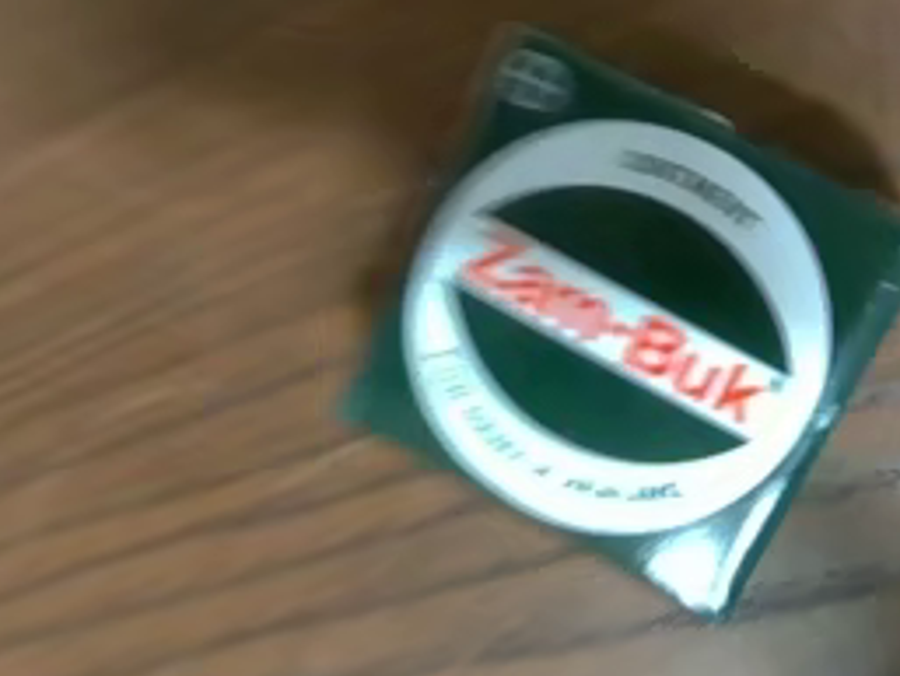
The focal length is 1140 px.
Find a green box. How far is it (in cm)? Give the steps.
Position in the image: (632, 323)
Opposite edges: (436, 211), (827, 429)
Size in the image = sqrt((827 - 436)^2 + (429 - 211)^2) = 448 px
True size ≈ 5.8 cm
Depth = focal length * true size / size in the image = 1140 * 5.8 / 448 = 14.8 cm
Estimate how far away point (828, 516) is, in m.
0.17
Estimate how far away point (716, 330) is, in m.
0.14
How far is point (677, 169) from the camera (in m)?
0.14
